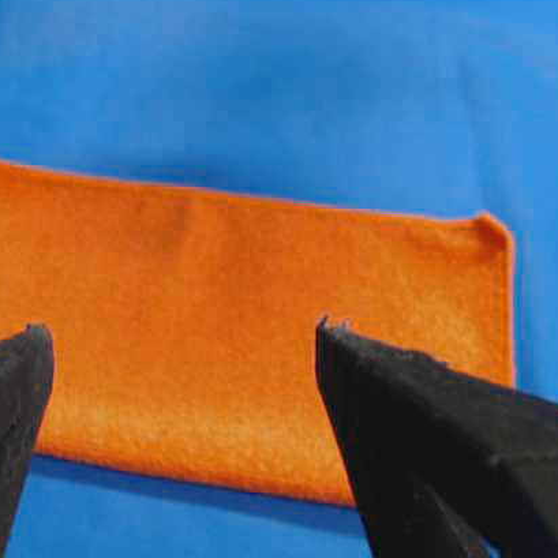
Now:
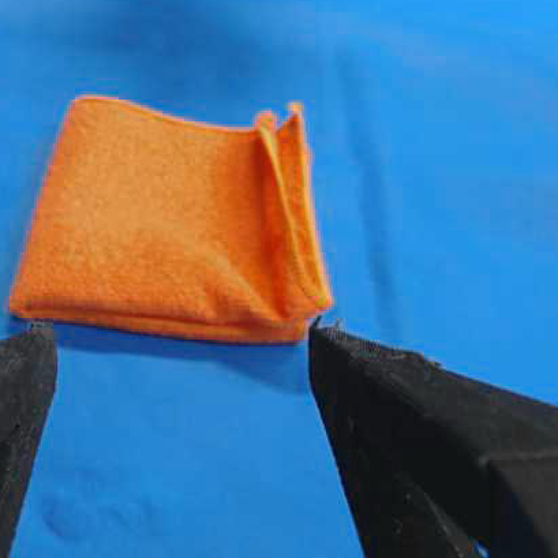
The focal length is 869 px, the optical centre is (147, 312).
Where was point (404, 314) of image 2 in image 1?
hidden
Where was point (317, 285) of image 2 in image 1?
hidden
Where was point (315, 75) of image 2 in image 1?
[431, 106]
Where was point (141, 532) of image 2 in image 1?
out of view
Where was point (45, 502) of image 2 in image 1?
out of view
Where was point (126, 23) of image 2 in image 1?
[203, 49]
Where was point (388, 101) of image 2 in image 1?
[522, 137]
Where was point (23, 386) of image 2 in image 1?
on the gripper
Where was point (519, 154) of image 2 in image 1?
out of view
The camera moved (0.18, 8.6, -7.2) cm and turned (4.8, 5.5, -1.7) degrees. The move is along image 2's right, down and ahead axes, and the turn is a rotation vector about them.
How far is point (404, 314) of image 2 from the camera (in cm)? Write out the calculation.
Match in image 1: hidden, so can't triangulate
Estimated depth ≈ 42.4 cm
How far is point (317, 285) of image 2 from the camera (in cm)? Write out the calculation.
Match in image 1: hidden, so can't triangulate
Estimated depth ≈ 39.0 cm
